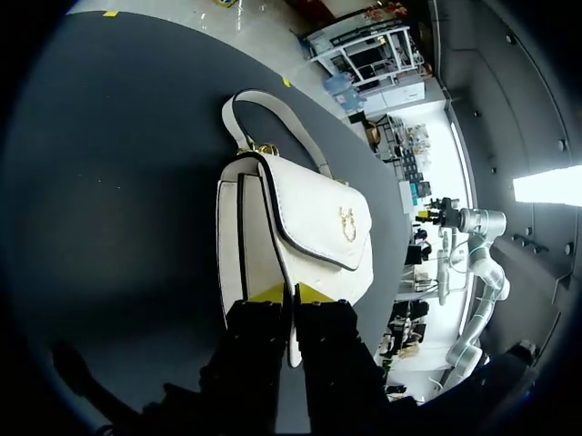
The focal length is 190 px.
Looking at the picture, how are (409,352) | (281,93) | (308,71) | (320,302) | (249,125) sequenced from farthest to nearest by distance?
(409,352)
(308,71)
(281,93)
(249,125)
(320,302)

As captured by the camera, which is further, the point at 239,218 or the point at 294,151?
the point at 294,151

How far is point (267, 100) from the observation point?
19.4cm

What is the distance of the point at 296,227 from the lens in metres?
0.12

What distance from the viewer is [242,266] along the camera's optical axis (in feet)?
0.40

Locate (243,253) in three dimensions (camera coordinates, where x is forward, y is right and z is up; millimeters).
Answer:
(120, -31, -24)

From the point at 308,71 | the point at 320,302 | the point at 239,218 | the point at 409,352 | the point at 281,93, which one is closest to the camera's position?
the point at 320,302

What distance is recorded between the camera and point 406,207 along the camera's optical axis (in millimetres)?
1629

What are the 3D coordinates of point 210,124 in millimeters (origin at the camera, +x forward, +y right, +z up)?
(142, -69, 79)

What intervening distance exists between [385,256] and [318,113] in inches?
20.01

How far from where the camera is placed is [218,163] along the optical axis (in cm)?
14.7

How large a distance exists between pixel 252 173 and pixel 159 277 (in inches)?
3.69

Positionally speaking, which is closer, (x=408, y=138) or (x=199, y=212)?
(x=199, y=212)

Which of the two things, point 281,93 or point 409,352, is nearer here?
point 281,93

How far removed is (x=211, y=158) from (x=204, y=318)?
4.87 inches

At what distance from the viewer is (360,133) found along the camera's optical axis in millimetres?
4044

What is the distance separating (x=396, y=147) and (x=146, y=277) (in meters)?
5.18

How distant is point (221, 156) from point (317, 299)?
0.13 m

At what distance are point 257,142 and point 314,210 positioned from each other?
0.10 meters

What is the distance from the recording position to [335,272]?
16.1 centimetres

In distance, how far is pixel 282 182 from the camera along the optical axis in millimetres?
117

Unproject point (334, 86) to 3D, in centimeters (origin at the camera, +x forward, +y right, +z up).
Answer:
(274.0, 75.5, 226.1)

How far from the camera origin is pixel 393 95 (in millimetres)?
3358
